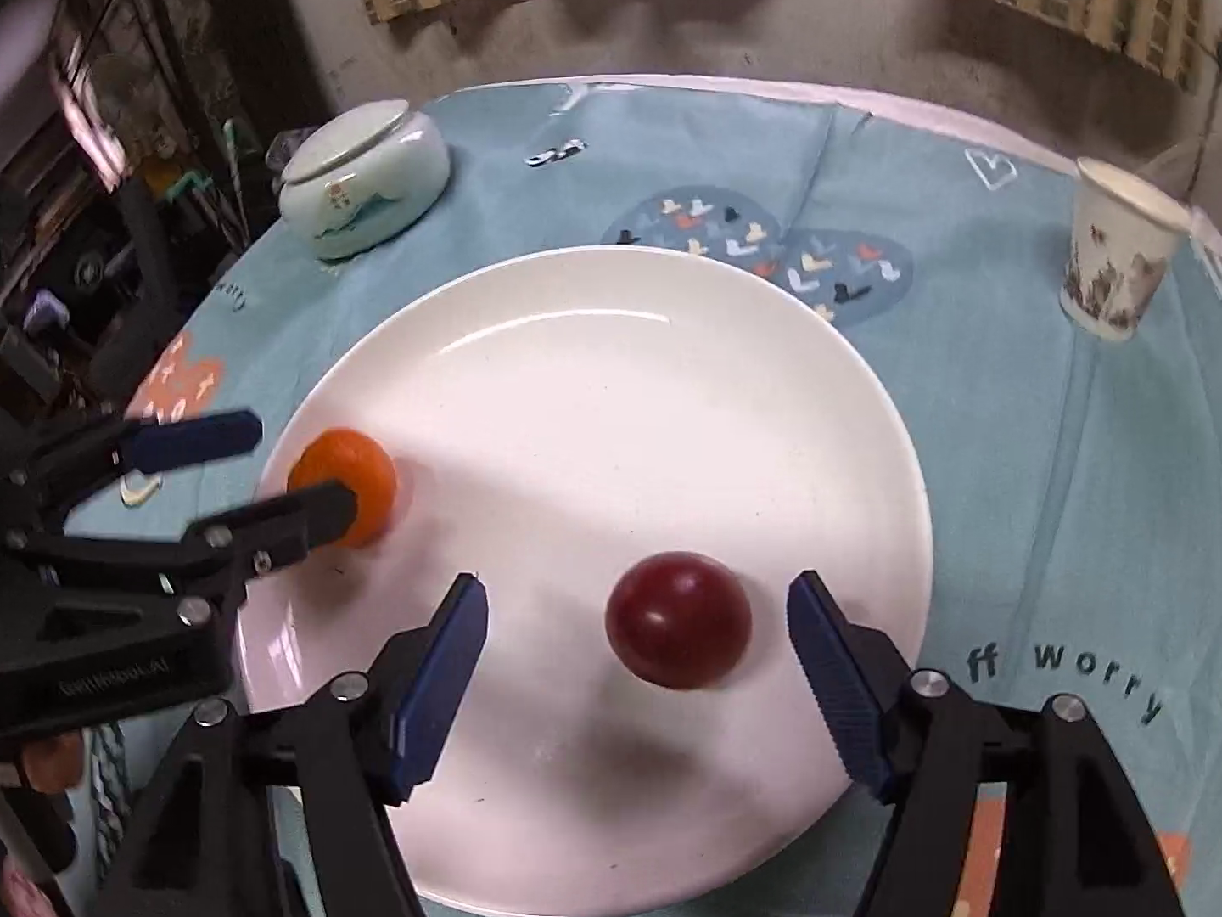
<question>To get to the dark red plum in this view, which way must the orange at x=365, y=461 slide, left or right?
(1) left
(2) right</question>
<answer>(2)</answer>
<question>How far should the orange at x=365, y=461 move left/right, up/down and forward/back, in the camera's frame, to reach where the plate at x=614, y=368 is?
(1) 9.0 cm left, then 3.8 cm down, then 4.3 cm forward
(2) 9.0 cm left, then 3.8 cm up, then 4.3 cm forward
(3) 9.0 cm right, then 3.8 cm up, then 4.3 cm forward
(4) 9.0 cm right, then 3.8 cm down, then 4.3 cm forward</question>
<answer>(3)</answer>
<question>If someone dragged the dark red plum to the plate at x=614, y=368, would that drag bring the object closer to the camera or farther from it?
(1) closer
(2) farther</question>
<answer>(2)</answer>
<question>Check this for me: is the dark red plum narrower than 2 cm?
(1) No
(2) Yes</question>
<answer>(1)</answer>
